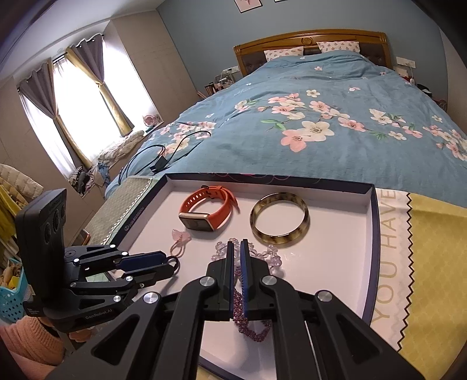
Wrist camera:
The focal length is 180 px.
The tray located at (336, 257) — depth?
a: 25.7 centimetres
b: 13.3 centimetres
b
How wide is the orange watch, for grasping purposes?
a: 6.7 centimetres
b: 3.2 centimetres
a
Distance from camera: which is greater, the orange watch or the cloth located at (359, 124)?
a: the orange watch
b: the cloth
b
